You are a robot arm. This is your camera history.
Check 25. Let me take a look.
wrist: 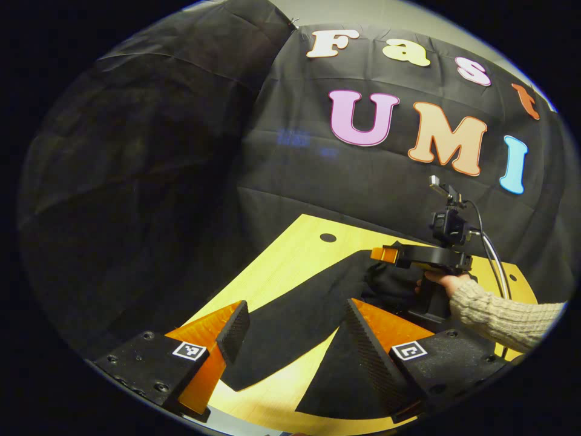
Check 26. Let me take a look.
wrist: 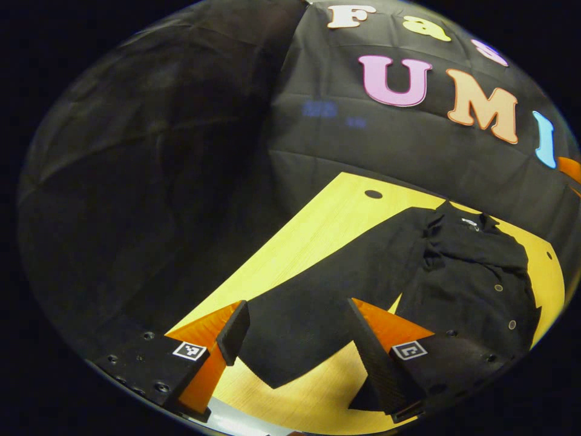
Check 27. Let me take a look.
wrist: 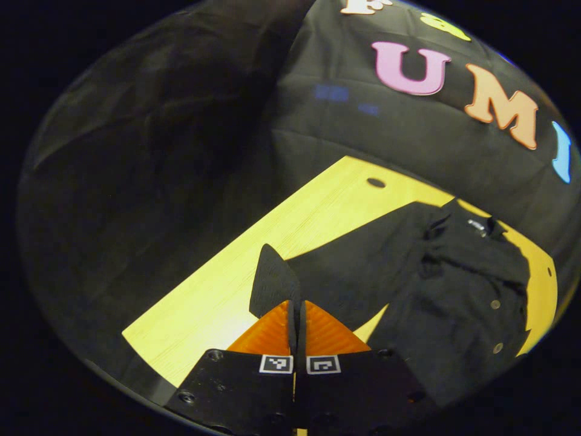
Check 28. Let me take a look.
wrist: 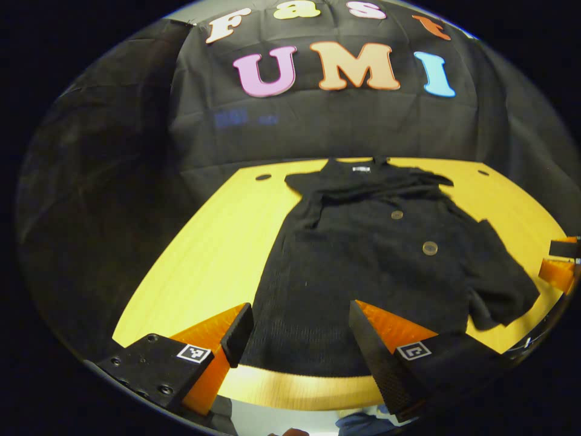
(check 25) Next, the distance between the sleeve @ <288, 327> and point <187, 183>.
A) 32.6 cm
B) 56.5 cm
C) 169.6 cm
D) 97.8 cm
B)
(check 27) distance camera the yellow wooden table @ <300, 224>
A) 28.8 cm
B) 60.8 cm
A)
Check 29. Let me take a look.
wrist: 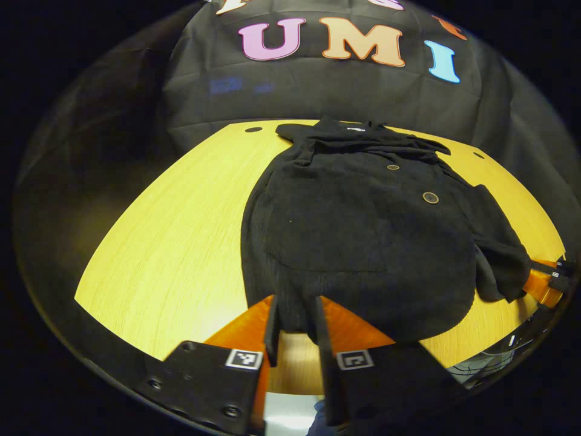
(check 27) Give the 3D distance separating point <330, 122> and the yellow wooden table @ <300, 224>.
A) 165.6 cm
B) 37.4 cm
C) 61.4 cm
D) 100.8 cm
C)
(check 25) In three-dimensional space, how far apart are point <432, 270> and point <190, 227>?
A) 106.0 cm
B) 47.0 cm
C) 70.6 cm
C)
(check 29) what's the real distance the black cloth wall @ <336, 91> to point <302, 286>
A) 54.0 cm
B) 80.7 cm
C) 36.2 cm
B)
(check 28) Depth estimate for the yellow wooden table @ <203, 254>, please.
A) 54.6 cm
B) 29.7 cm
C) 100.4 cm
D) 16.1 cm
B)
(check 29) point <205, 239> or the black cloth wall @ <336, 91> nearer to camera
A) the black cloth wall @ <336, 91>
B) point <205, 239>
B)
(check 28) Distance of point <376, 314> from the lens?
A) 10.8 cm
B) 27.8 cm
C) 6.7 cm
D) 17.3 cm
A)
